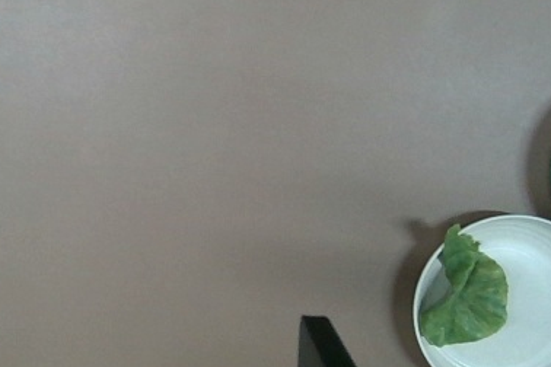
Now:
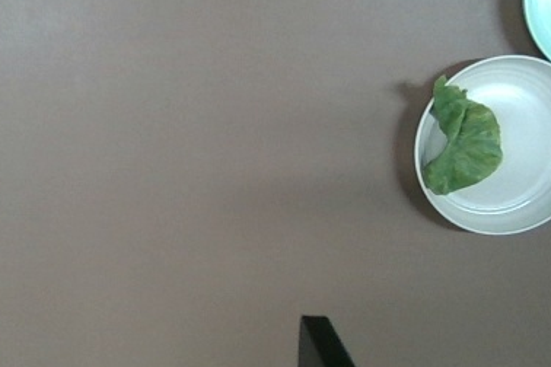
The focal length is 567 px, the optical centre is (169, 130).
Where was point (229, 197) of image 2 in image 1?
[213, 300]
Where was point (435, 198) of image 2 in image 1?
[427, 348]
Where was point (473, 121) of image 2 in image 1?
[481, 276]
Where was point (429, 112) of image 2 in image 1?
[437, 257]
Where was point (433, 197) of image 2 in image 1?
[426, 346]
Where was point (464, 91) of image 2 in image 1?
[477, 243]
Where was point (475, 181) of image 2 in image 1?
[474, 338]
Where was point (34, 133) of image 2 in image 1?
[28, 193]
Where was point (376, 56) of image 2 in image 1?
[392, 187]
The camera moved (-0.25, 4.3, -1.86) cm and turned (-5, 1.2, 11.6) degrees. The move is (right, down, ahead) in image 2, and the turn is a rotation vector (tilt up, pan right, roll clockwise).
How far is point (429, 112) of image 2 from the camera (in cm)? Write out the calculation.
Match in image 1: (437, 257)
Lens distortion: small
With the camera's turn undone = (437, 257) rotated by (5, -1.2, -11.6) degrees = (434, 152)
Shift in y = 152 - 112 = 40 px
Pixels from centre = 152 - 130 = 22 px
Depth = (focal length * move down - pixels from centre * move ahead) / shift = (567 * 4.3 - 22 * (-1.86)) / 40 = (2438.1 - (-40.92)) / 40 = 2479.02 / 40 = 62.0 cm
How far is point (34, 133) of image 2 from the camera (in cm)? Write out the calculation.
Match in image 1: (28, 193)
Lens distortion: small
With the camera's turn undone = (28, 193) rotated by (5, -1.2, -11.6) degrees = (27, 172)
Shift in y = 172 - 133 = 39 px
Pixels from centre = 172 - 130 = 42 px
Depth = (focal length * move down - pixels from centre * move ahead) / shift = (567 * 4.3 - 42 * (-1.86)) / 39 = (2438.1 - (-78.12)) / 39 = 2516.22 / 39 = 64.5 cm
